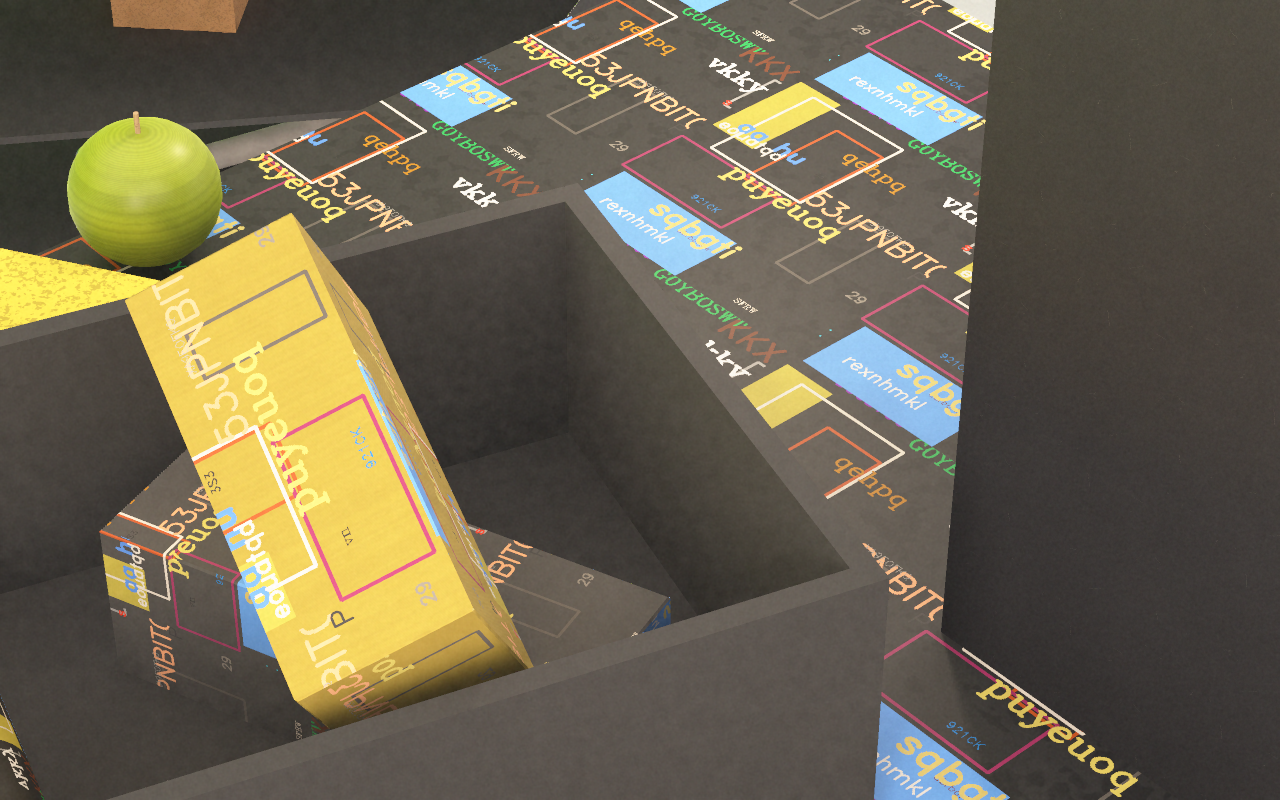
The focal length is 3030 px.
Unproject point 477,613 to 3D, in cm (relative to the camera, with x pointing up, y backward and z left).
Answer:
(-6.9, -97.1, 5.2)

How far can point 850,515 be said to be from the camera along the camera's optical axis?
1229mm

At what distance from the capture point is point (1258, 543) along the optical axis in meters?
1.012

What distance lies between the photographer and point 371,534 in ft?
3.222

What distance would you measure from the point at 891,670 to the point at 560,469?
0.174m

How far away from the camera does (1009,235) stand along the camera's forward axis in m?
1.044

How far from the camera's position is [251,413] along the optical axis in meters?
1.007

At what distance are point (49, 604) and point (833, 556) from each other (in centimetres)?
33.2

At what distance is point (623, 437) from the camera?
1.203 metres

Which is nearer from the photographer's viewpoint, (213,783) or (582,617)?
(213,783)

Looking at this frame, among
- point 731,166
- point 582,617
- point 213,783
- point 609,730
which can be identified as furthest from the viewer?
point 731,166

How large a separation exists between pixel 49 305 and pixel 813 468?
1.103 ft

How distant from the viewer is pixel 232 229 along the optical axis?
4.549 feet

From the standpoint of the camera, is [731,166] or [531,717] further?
[731,166]

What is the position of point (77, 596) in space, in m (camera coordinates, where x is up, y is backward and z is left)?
(-0.077, -1.185, 0.220)

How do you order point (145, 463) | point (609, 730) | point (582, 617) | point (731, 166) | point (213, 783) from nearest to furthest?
point (213, 783) → point (609, 730) → point (582, 617) → point (145, 463) → point (731, 166)

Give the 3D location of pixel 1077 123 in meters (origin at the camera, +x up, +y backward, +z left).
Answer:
(0.091, -0.994, -0.144)

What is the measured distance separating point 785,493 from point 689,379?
0.078 meters

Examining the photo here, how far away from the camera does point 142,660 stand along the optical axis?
1.140 meters

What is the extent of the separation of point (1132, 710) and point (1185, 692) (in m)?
0.033

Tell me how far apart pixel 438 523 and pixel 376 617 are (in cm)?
3.9

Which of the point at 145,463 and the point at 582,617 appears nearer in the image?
the point at 582,617

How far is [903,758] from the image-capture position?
1.120m
